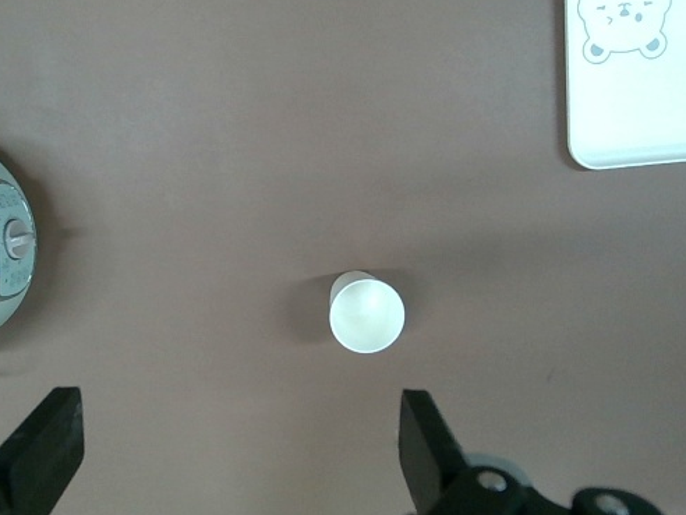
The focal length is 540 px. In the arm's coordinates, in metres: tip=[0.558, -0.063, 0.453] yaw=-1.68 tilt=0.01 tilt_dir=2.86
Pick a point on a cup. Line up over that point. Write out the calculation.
Cup: pixel (364, 304)
Where the gripper would land: (267, 230)
Gap right in the picture ≈ 0.099 m
Gap up in the picture ≈ -0.070 m
Picture right, in the arm's axes = (cos(yaw), sin(yaw)) = (cos(-1.68), sin(-1.68)) = (-0.109, -0.994)
Picture up, in the arm's axes = (-sin(yaw), cos(yaw)) = (0.994, -0.109)
Move = gap right * picture right + gap up * picture up = 0.099 * (-0.109, -0.994) + (-0.070) * (0.994, -0.109) = (-0.080, -0.091) m
New position = tip + move = (0.558, -0.063) + (-0.080, -0.091) = (0.478, -0.154) m
Distance to move = sqrt((-0.080)^2 + (-0.091)^2) = 0.121 m
Already lined up (within 0.02 m)? 0.121 >= 0.02, so no
